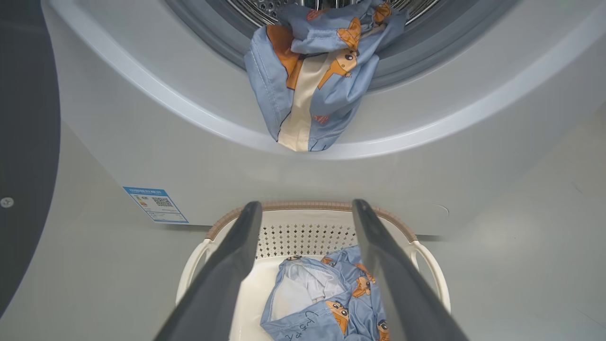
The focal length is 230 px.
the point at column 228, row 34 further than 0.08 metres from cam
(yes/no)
Yes.

